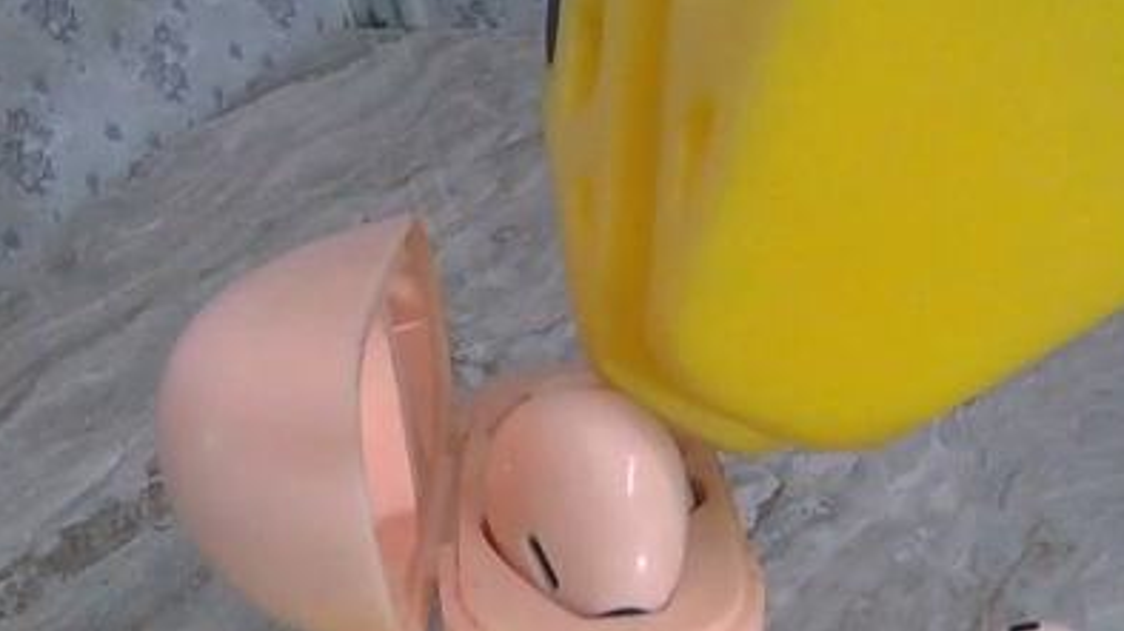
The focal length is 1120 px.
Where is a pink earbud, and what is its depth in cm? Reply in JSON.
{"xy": [586, 498], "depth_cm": 6.6}
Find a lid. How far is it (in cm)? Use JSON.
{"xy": [309, 384], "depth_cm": 7.0}
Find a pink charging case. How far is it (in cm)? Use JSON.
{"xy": [320, 458], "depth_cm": 6.8}
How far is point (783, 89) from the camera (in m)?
0.051
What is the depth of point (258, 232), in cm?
55.9
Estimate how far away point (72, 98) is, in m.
0.638
